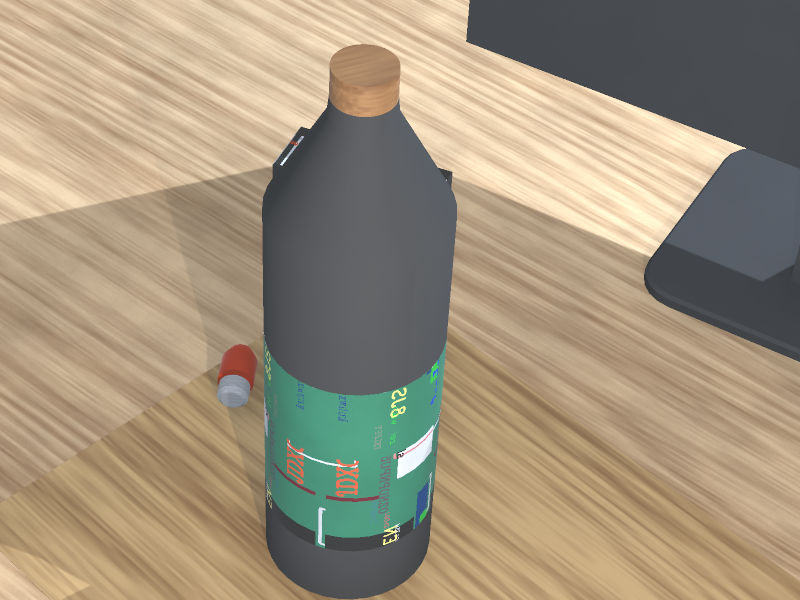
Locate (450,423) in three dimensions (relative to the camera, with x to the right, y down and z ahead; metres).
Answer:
(0.029, 0.071, 1.050)

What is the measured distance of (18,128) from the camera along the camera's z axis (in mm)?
1226

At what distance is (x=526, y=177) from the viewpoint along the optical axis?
121.2cm

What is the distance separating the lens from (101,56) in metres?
1.29

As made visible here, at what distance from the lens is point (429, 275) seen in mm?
816

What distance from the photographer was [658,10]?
3.604ft

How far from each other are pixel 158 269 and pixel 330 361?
32.2 cm

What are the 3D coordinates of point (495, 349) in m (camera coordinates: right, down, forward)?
(0.057, 0.029, 1.095)

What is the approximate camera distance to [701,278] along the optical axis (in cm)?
113.3

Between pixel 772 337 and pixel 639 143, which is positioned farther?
pixel 639 143

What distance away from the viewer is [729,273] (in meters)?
1.14

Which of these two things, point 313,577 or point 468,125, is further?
point 468,125

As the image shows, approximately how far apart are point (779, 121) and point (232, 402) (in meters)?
0.37

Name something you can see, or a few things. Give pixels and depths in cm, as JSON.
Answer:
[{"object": "plug", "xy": [236, 375], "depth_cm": 104.3}]

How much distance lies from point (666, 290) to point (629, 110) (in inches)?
7.52

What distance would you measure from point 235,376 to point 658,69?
0.32 meters

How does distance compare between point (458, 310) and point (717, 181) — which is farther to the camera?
point (717, 181)

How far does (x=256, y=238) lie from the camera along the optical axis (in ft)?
3.80
